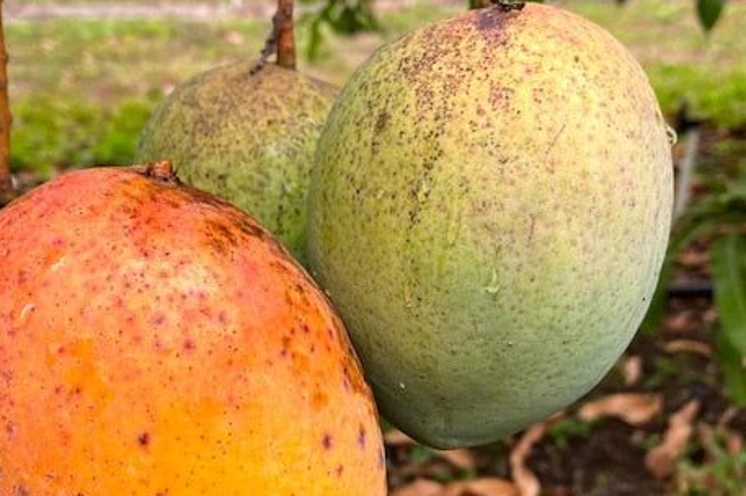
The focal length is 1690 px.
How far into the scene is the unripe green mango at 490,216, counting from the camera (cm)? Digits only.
44.2
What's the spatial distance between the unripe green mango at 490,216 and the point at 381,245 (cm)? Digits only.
3.3
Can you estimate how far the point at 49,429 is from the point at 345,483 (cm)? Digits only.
8.1
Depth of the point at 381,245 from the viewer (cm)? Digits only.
45.7
